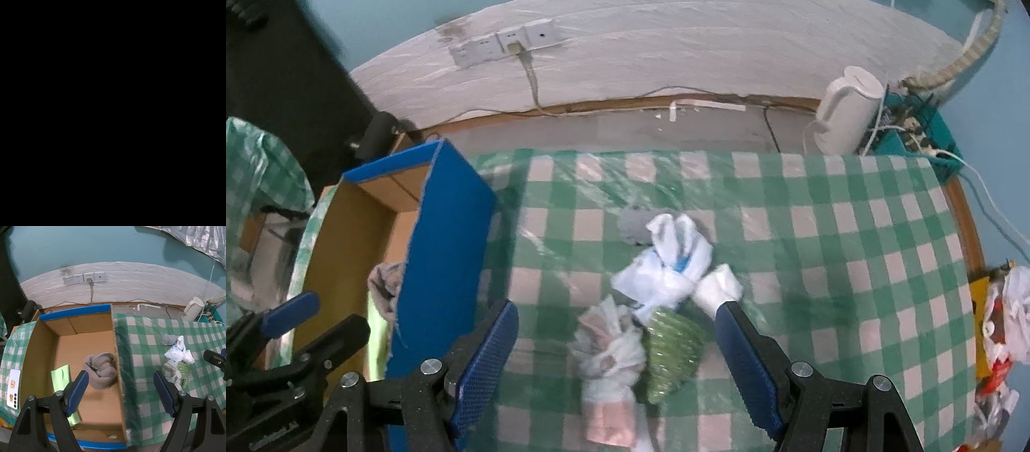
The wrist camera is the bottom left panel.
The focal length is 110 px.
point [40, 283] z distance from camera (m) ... 0.679
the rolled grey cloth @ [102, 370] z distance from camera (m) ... 0.195
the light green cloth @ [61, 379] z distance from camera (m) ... 0.263
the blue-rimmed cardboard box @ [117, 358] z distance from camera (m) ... 0.183
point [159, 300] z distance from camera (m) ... 0.881
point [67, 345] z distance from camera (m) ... 0.334
